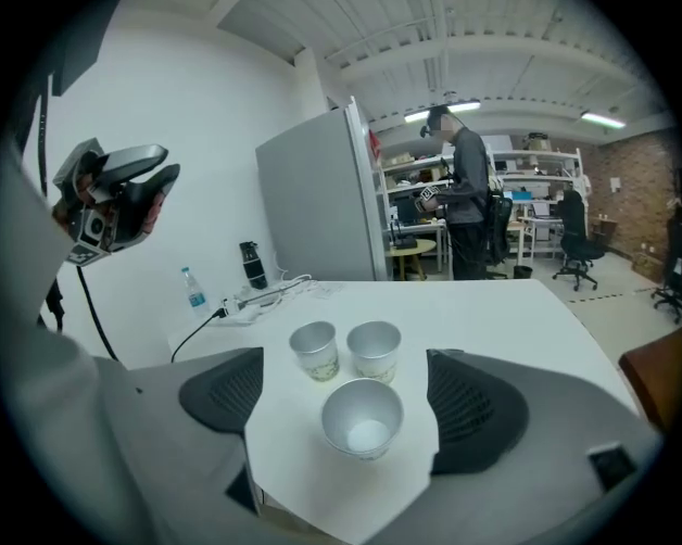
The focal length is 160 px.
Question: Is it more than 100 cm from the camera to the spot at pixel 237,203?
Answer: No

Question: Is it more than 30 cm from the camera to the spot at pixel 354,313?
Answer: Yes

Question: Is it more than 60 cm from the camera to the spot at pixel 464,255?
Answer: Yes

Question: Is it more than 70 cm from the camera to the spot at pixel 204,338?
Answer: No

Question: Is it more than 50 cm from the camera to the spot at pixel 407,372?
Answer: No

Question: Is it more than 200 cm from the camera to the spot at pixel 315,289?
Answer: No

